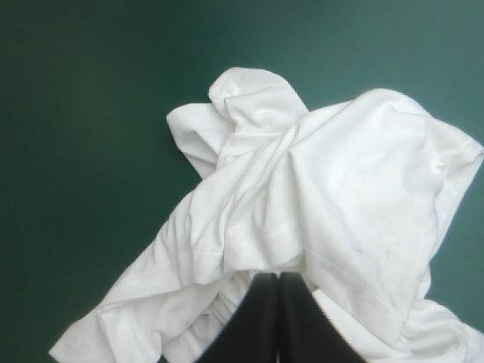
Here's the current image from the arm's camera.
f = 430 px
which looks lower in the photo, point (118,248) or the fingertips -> the fingertips
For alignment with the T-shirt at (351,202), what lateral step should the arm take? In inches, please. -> 1.8 inches right
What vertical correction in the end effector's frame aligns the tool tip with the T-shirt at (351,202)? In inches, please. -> 1.2 inches down
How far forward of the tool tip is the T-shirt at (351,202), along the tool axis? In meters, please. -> roughly 0.145 meters
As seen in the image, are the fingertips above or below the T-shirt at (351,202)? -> below
